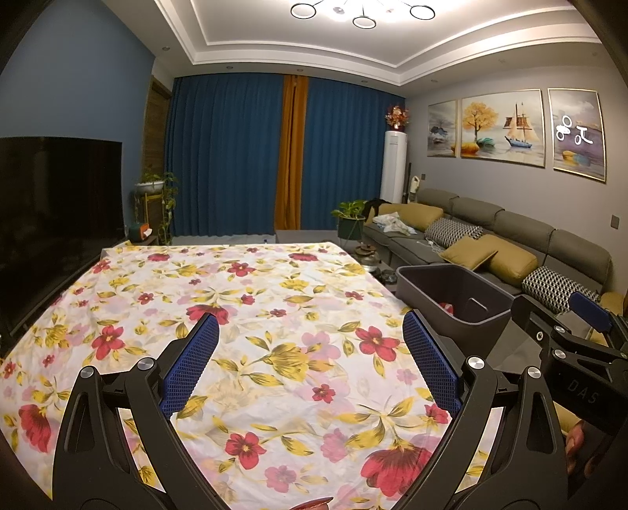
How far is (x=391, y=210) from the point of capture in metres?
2.93

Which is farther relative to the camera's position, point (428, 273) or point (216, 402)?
point (428, 273)

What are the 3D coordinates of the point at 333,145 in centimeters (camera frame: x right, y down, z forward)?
(32.6, -152.0, 324.3)

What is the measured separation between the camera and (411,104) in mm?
3087

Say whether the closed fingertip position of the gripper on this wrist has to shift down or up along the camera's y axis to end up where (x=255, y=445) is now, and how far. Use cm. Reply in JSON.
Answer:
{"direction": "down", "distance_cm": 15.6}

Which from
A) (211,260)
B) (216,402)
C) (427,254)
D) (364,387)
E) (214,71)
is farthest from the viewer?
(214,71)

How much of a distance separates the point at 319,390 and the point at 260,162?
3.24 meters

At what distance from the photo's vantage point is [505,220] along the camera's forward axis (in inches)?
64.81

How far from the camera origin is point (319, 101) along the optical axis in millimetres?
2995

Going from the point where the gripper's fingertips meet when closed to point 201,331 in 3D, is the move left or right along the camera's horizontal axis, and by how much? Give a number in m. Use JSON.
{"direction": "left", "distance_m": 0.047}

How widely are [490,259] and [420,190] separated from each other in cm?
191.6

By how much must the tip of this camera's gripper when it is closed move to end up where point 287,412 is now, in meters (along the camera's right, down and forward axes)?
(-0.025, 0.142, 0.086)

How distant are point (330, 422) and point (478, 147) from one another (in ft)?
9.62

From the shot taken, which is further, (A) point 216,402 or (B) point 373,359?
(B) point 373,359

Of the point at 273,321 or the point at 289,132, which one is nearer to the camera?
the point at 273,321

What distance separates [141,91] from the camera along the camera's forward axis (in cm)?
161.5

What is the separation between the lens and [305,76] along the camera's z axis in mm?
2823

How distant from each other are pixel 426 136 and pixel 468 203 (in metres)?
1.37

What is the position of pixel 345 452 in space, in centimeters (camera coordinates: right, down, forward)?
(3.3, 19.7, 16.9)

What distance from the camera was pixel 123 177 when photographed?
164.8 centimetres

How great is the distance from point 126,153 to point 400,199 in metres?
3.56

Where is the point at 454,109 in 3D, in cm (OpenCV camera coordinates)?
(182.5, -179.5, 224.8)

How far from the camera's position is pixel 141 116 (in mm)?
1778

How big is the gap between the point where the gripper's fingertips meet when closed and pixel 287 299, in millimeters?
331

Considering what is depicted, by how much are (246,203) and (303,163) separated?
0.99 meters

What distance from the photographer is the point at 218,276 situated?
20.49 inches

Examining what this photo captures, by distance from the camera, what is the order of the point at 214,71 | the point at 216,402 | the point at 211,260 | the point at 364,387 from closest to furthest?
the point at 216,402 < the point at 364,387 < the point at 211,260 < the point at 214,71
